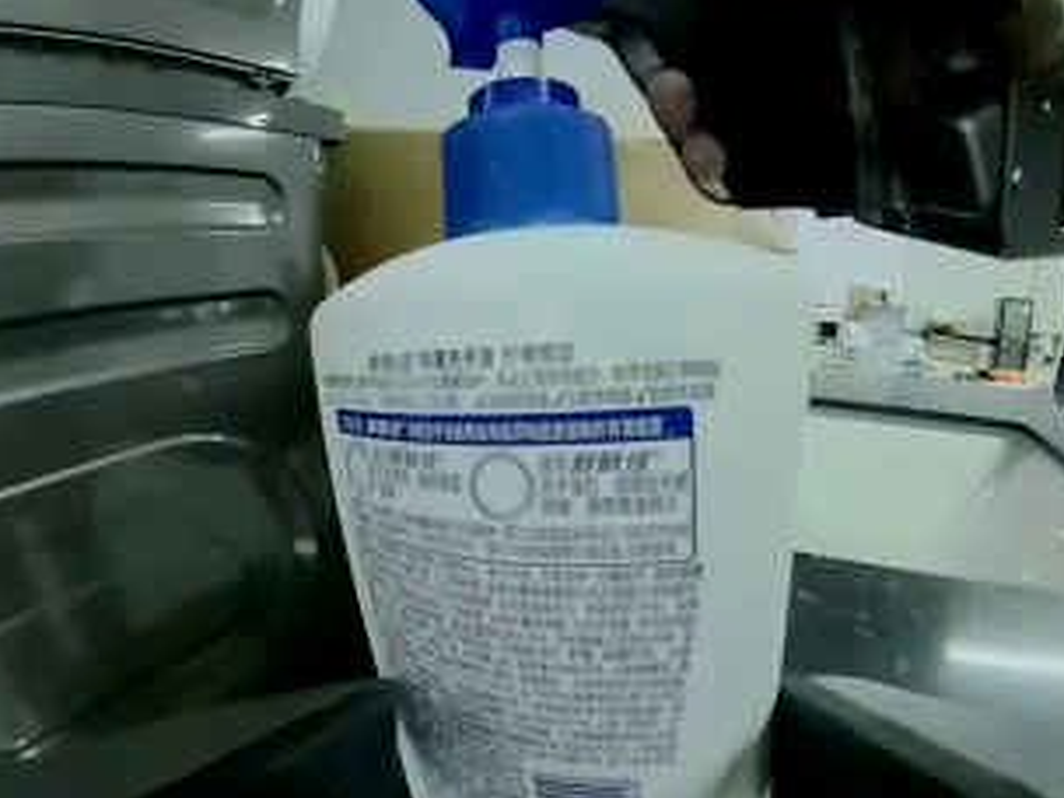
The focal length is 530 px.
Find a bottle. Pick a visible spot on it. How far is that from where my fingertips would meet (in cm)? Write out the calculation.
Where the fingertips would meet: at (623, 662), depth ≈ 11.0 cm
Bottle: at (561, 404), depth ≈ 5.9 cm
Ahead = object depth − fingertip depth = 5.9 − 11.0 = -5.1 cm
Right of the fingertips ≈ -1.1 cm
Down from the fingertips ≈ -5.5 cm
Distance = √(ahead² + right² + down²) = √((-5.1)² + (-1.1)² + (-5.5)²) = 7.6 cm
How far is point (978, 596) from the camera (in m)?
0.222
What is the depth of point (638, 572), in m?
0.064
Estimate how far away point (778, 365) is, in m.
0.064
